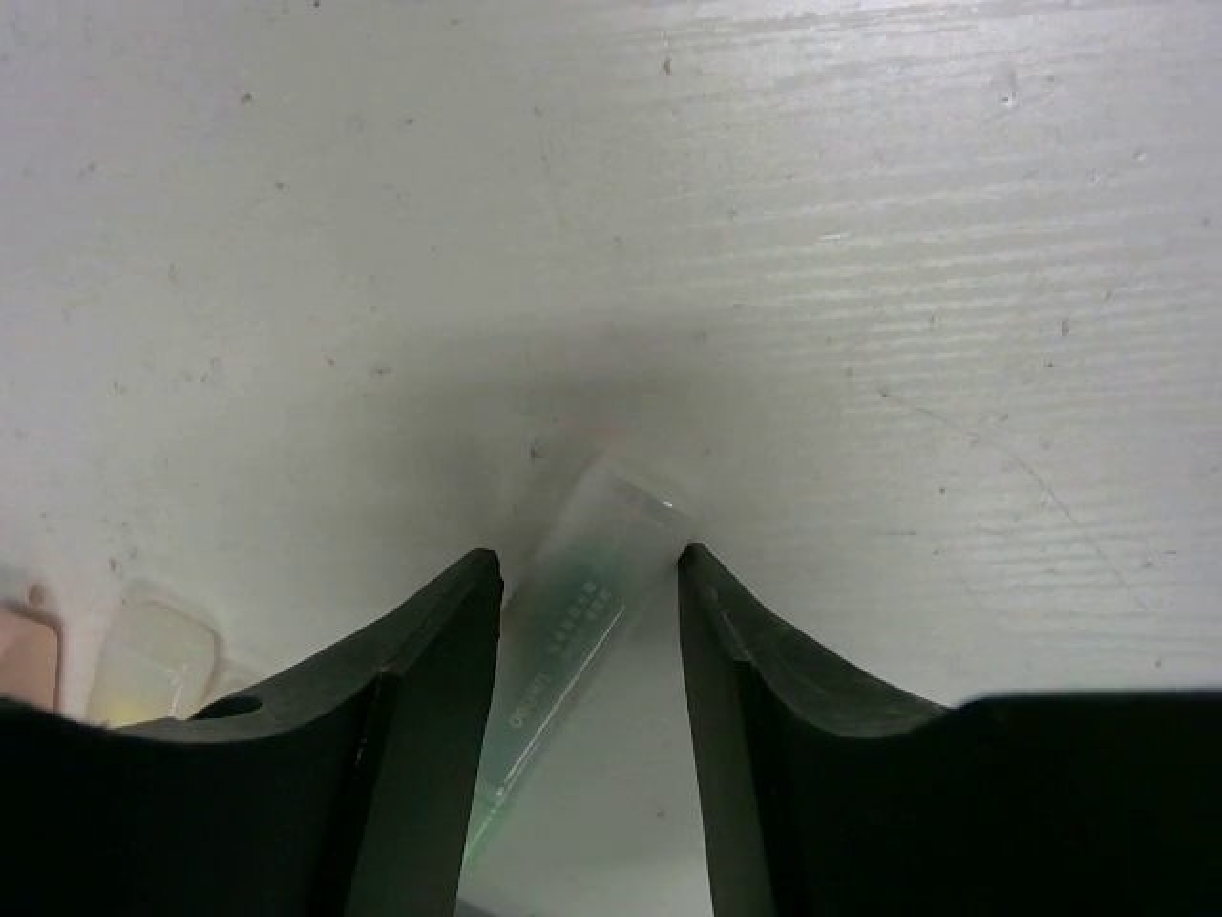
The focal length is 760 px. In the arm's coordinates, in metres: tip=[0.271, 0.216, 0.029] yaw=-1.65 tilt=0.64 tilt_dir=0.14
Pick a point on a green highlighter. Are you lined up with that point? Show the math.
Green highlighter: at (617, 535)
Spot straight below the gripper: (591, 556)
Gap right in the image ≈ 0.005 m
Gap up in the image ≈ 0.004 m
Image right, in the arm's axes = (cos(yaw), sin(yaw)) = (cos(-1.65), sin(-1.65)) = (-0.079, -0.997)
Image up, in the arm's axes = (-sin(yaw), cos(yaw)) = (0.997, -0.079)
Move = gap right · image right + gap up · image up = 0.005 · (-0.079, -0.997) + 0.004 · (0.997, -0.079) = (0.004, -0.005) m
Goal = tip + move = (0.271, 0.216) + (0.004, -0.005) = (0.275, 0.211) m
Distance to move = √(0.004² + (-0.005)²) = 0.006 m
Lined up (within 0.02 m)? 0.006 < 0.02, so yes
